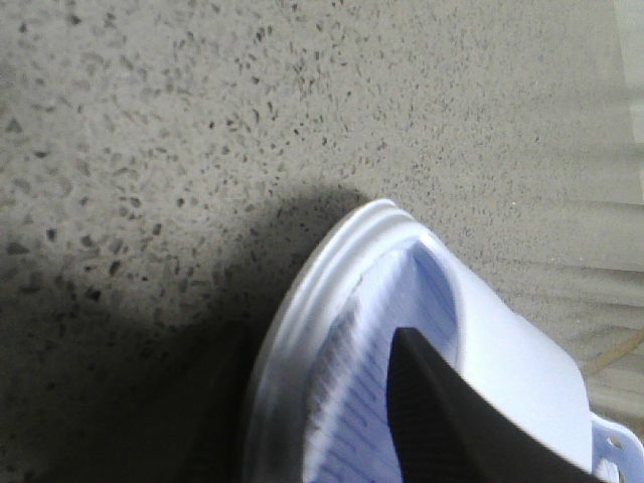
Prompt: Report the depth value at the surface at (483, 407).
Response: 8.2 centimetres

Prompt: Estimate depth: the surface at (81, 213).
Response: 9.5 centimetres

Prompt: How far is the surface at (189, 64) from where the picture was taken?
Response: 11.2 centimetres

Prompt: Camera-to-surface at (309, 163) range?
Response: 14.5 centimetres

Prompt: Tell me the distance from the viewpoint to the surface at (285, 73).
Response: 13.6 centimetres

